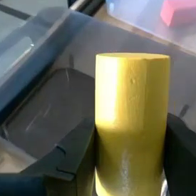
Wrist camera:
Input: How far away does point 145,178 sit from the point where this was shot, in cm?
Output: 8.9 cm
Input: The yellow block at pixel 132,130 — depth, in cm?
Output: 8.4 cm
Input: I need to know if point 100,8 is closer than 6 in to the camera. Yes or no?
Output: no
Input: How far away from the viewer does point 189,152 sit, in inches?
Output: 2.9 in
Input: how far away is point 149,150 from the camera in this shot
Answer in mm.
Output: 87 mm
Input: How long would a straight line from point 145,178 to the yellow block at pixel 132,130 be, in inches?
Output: 0.8 in
